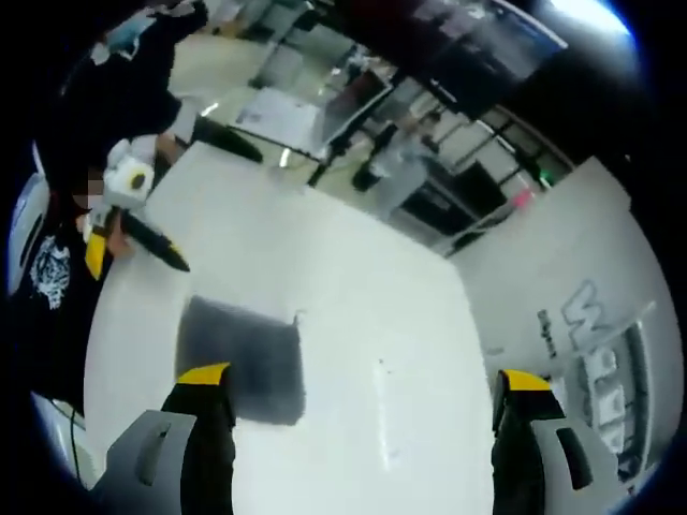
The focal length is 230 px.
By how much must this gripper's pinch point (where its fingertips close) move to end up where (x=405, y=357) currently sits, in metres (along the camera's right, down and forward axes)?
(0.110, 0.174, 0.415)

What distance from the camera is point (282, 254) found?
47.1 cm

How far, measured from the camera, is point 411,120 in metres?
2.667

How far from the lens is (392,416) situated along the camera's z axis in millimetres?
425

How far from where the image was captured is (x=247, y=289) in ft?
1.255

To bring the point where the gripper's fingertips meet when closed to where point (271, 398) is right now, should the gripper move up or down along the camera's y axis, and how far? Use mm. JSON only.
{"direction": "down", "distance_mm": 125}

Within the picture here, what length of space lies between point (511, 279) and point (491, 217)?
0.776 meters

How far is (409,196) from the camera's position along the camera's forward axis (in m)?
2.207

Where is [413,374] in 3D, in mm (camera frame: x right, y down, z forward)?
(145, 277, 531)

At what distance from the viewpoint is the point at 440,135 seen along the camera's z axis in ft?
13.814

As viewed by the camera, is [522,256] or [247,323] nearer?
[247,323]

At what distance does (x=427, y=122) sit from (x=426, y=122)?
0.019m

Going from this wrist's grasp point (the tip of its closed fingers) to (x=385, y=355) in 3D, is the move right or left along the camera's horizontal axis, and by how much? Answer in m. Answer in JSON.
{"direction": "right", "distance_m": 0.055}

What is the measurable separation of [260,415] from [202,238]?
0.330 meters

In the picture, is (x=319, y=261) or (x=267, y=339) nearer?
(x=267, y=339)

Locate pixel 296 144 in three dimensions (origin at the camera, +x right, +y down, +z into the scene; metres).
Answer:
(-0.150, -0.306, 0.488)

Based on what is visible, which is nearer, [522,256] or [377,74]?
[377,74]

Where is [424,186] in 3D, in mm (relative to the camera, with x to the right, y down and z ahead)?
(667, -818, 2102)

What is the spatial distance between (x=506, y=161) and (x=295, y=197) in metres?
3.972

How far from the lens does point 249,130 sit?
41.7 centimetres

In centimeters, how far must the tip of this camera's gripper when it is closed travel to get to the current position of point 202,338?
24.9

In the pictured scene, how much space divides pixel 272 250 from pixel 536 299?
2598mm

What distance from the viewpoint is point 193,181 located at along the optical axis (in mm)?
394

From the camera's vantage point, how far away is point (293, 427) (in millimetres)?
302

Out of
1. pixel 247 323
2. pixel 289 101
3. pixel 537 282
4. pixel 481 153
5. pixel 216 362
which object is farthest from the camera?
pixel 481 153

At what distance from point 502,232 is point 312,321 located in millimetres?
2676

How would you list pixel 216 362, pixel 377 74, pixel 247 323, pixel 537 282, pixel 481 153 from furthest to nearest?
pixel 481 153 > pixel 537 282 > pixel 377 74 > pixel 247 323 > pixel 216 362
